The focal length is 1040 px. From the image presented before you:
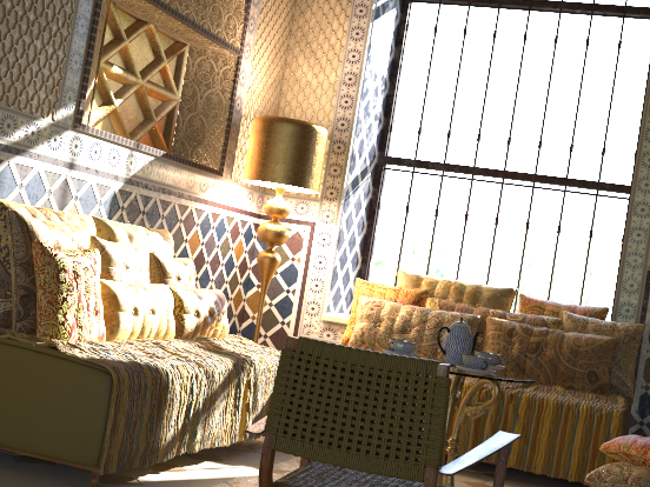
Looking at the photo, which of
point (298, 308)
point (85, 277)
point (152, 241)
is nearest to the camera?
point (85, 277)

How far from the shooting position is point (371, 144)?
11.2 metres

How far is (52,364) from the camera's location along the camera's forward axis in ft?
20.1

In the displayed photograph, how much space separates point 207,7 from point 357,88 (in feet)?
6.73

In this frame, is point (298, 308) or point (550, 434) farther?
point (298, 308)

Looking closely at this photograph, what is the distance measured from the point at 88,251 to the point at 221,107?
323 centimetres

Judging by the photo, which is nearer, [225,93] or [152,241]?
[152,241]

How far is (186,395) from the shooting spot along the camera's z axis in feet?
22.2

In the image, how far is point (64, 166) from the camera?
748 centimetres

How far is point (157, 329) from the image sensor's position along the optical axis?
7.44 metres

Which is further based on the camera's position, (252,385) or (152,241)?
(152,241)

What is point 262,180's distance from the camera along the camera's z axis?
9.61 meters

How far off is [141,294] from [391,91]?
5063mm

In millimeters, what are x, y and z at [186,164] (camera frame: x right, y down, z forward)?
(-1201, -691, 9129)

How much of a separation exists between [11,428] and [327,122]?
5.37 meters

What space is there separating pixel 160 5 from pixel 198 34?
0.84 meters

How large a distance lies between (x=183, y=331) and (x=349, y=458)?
4363 mm

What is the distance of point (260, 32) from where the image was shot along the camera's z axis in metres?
10.2

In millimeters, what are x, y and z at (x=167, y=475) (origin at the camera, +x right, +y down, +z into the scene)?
(-1007, 1493, 6744)

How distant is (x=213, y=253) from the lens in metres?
9.93

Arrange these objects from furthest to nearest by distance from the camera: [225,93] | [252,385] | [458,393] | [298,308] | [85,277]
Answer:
[298,308] → [225,93] → [252,385] → [458,393] → [85,277]

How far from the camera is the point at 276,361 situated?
8250 millimetres

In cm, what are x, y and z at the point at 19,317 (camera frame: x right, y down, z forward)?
(-186, 45, 646)
